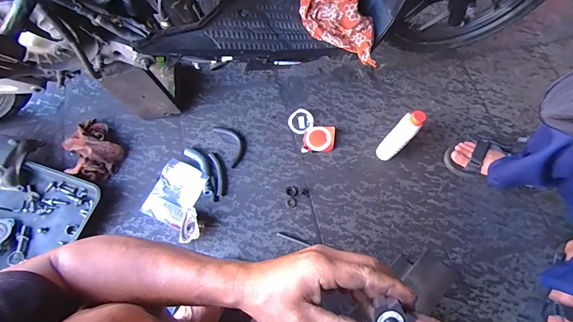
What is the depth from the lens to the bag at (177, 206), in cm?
75.6
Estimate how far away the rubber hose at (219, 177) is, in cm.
79.9
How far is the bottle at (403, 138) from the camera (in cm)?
76.4
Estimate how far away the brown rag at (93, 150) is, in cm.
78.6
